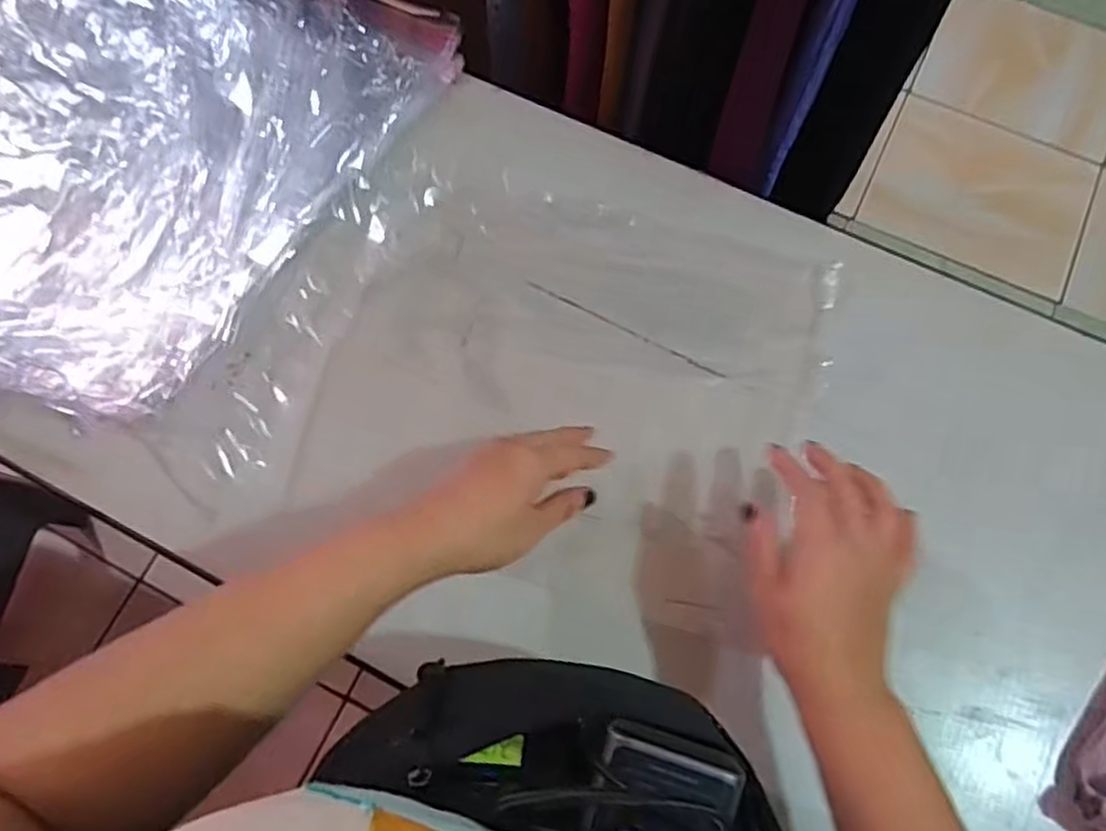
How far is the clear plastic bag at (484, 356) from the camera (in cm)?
54.6
